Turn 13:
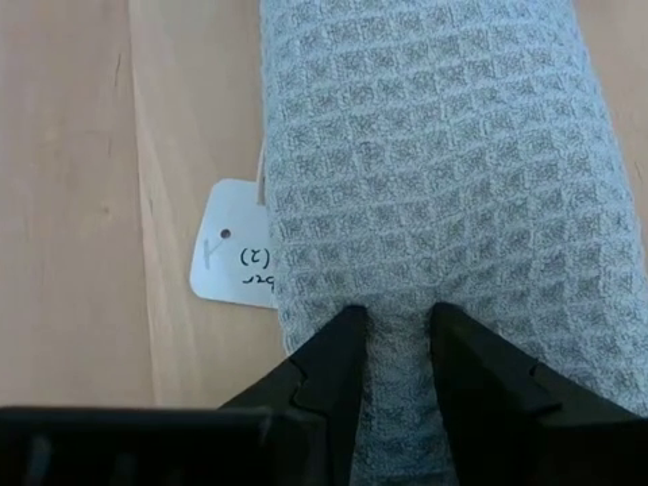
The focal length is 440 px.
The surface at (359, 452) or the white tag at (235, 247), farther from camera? white tag at (235, 247)
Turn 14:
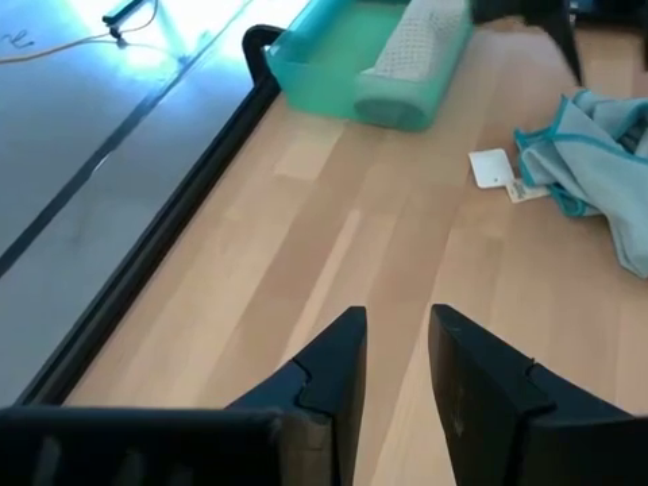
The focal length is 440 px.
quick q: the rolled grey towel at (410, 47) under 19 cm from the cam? No.
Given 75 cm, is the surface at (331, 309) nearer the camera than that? Yes.
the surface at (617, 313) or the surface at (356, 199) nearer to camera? surface at (617, 313)
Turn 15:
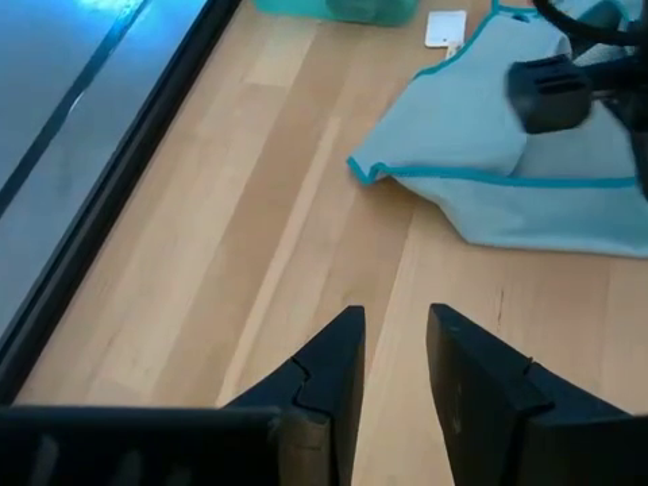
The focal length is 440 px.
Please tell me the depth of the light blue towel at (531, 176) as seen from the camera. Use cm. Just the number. 31.0
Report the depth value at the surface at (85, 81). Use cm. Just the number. 186.3
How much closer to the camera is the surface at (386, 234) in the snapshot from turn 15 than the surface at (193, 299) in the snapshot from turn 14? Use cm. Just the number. 5.9
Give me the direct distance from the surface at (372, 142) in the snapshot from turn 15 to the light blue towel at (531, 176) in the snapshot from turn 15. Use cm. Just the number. 12.3
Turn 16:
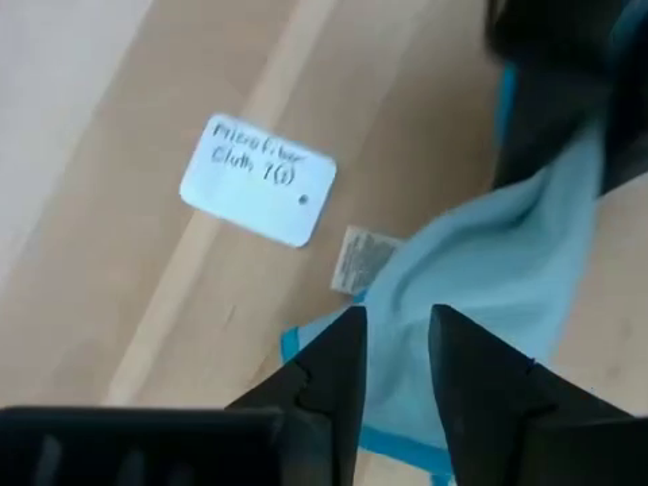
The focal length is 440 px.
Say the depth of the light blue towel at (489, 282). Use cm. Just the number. 14.5
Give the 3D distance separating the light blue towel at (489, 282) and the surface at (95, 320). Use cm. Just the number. 13.6
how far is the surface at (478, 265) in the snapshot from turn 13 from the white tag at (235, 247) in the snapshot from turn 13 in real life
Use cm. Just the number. 6.4
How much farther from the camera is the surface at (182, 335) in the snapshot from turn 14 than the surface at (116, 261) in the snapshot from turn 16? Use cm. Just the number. 20.9
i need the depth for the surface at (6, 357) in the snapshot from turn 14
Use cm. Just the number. 142.3
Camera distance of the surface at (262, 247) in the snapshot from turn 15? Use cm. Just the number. 34.2
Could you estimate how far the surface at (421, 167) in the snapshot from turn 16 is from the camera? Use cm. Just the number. 16.0
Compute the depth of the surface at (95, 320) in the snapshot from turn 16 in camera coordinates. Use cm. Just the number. 15.5
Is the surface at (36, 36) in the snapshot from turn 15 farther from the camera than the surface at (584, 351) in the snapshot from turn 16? Yes.
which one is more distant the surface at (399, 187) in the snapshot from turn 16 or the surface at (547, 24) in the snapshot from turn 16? surface at (399, 187) in the snapshot from turn 16
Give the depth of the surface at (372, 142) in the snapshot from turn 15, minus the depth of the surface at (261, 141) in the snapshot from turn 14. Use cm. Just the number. -14.5
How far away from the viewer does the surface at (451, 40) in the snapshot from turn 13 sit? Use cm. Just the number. 10.9
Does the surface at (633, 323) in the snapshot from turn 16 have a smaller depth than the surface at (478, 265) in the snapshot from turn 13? No.
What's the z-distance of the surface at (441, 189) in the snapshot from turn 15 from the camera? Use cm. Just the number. 31.1
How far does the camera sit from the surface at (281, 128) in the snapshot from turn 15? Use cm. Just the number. 39.2
